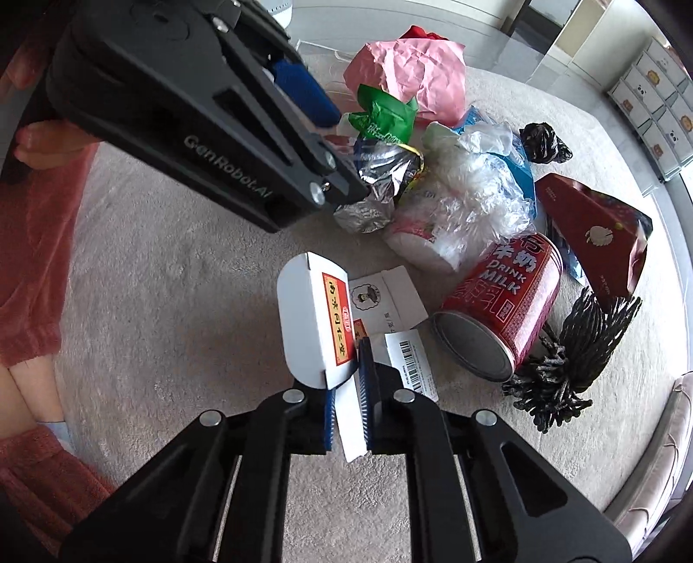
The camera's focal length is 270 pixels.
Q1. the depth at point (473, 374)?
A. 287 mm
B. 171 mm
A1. B.

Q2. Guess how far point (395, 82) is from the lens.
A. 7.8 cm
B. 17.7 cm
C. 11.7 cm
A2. B.

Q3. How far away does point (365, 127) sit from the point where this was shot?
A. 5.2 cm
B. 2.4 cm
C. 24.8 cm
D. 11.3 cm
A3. D.

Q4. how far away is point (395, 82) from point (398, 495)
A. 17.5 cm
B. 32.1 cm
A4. B.

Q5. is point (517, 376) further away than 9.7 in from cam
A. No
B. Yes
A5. A.

